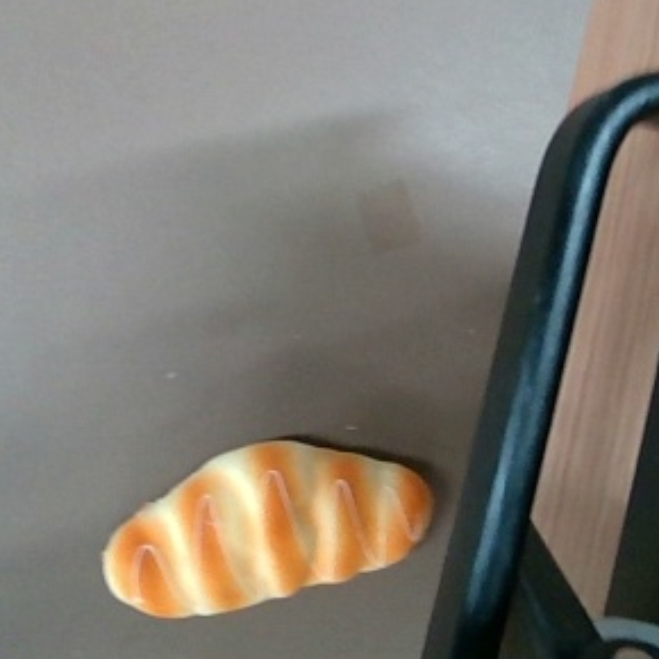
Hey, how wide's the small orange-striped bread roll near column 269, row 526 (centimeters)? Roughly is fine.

6 cm

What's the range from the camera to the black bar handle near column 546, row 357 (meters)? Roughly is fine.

0.12 m

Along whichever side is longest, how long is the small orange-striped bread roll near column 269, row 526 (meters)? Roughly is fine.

0.13 m

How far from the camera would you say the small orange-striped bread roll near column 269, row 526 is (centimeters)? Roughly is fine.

34 cm

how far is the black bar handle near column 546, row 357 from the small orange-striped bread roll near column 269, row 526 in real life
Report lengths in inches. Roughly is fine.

10 in

